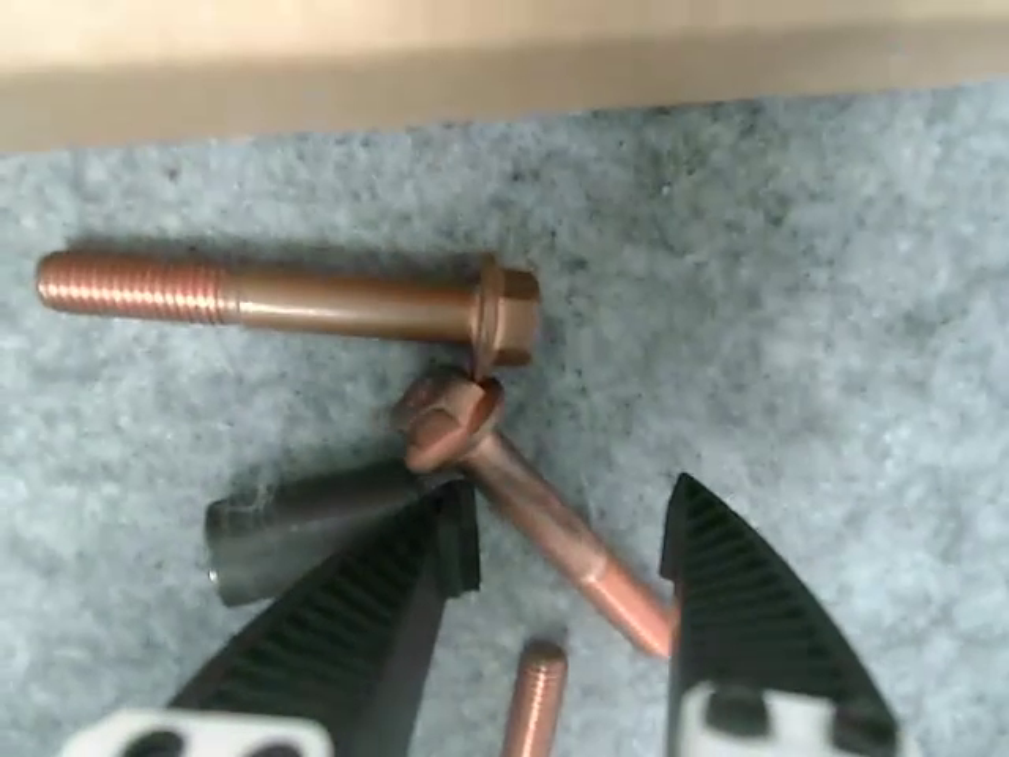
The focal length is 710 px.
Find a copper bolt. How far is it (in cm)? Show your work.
Position in the image: (492, 316)
Opposite edges: (66, 311), (536, 316)
Apparent size = √((536 - 66)² + (316 - 311)²) = 470 px
True size ≈ 7.2 cm
Depth = focal length · true size / apparent size = 710 · 7.2 / 470 = 10.9 cm
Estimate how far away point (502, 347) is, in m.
0.111
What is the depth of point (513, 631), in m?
0.142
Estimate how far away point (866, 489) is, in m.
0.145
